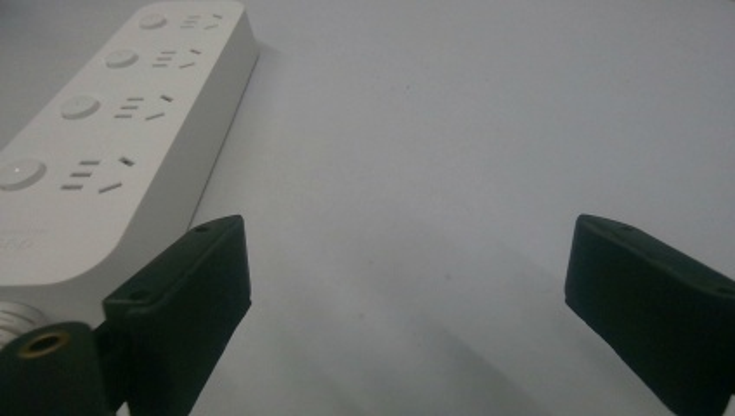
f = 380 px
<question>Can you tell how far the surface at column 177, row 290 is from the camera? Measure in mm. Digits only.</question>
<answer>64</answer>
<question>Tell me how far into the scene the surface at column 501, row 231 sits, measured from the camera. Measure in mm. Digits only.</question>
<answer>158</answer>
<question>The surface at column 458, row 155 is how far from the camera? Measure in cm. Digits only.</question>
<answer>18.9</answer>
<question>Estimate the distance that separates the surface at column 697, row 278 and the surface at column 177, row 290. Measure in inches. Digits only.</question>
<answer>3.5</answer>
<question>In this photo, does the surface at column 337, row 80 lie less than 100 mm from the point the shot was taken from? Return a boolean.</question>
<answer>False</answer>
